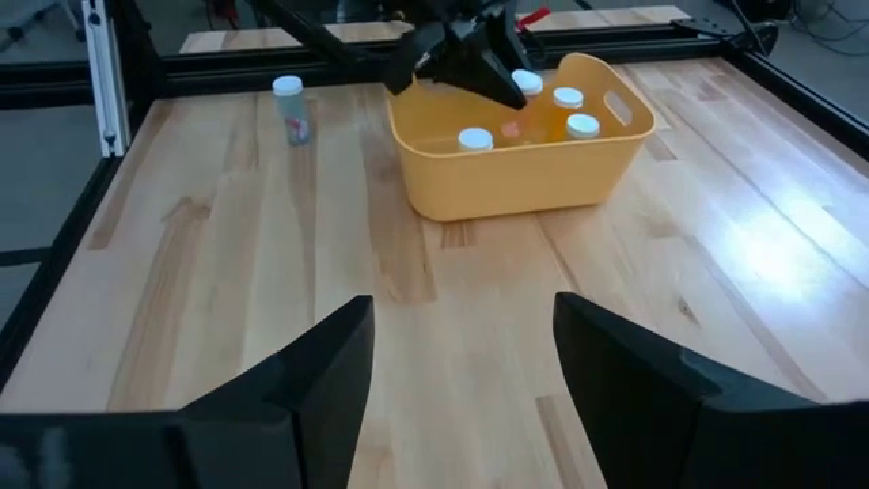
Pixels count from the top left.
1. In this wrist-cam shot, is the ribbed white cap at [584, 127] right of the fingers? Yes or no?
yes
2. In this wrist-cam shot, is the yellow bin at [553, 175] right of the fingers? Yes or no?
yes
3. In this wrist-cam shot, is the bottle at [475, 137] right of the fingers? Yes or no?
yes
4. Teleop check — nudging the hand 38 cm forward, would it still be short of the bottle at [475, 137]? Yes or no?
no
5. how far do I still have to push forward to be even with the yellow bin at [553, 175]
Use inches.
9.2 in
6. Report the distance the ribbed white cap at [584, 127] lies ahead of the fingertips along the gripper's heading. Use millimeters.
266 mm
